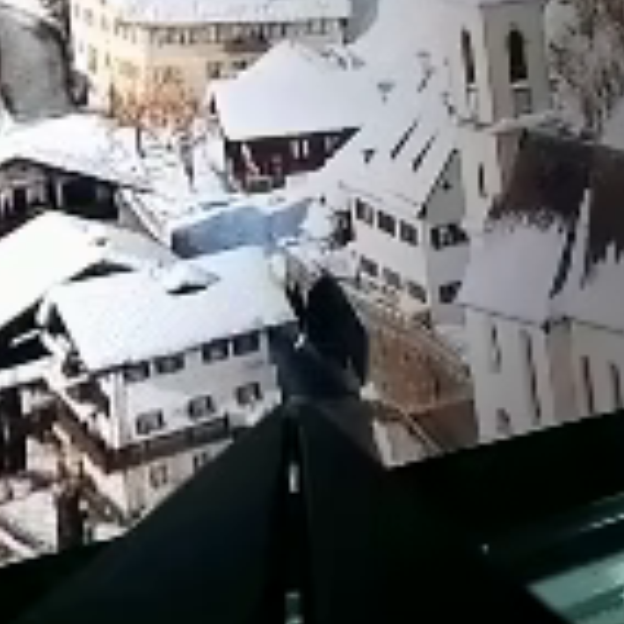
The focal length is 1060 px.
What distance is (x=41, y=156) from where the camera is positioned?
300 mm

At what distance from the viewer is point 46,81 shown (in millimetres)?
300

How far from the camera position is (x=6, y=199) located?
11.64 inches

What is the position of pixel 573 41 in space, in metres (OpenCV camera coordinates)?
(0.099, -0.103, 0.404)

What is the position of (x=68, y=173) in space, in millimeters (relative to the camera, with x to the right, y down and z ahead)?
(-71, -40, 304)

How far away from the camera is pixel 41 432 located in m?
0.30

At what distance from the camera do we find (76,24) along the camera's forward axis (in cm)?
30.4

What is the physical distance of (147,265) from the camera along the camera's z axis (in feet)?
1.04

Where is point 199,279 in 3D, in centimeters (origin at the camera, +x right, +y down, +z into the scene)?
(-3.5, -1.0, 32.7)

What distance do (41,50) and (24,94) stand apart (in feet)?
0.05

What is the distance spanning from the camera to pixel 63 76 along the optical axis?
302mm

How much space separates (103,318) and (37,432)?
0.04 metres

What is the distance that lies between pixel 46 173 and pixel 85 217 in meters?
0.02

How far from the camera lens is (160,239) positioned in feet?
1.05

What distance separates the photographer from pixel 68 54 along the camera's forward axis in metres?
0.30
